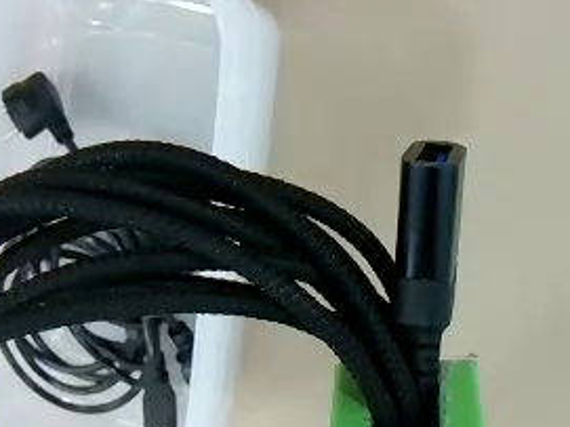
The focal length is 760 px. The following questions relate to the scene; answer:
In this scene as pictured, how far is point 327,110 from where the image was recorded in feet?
1.435

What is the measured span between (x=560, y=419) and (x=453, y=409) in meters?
0.360

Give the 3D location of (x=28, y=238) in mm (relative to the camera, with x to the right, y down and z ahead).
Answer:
(-50, 5, 144)

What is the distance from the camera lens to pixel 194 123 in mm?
460

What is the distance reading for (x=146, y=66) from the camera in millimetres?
461

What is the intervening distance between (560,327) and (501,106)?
13.6 centimetres

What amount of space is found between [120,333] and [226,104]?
0.712 feet

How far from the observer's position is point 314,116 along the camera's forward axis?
0.441m

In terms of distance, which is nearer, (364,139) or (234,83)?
(234,83)

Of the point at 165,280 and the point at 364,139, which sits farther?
the point at 364,139

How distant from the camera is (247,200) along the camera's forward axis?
0.432 feet

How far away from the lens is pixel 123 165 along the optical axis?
13.6cm

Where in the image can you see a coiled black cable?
[160, 192]

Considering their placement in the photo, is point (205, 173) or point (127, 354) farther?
point (127, 354)

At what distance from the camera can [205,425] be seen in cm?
39.0

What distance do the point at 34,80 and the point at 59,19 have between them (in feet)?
0.152

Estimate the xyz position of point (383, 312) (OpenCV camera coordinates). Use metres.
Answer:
(0.017, 0.018, 0.134)

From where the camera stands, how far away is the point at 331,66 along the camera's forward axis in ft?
1.410
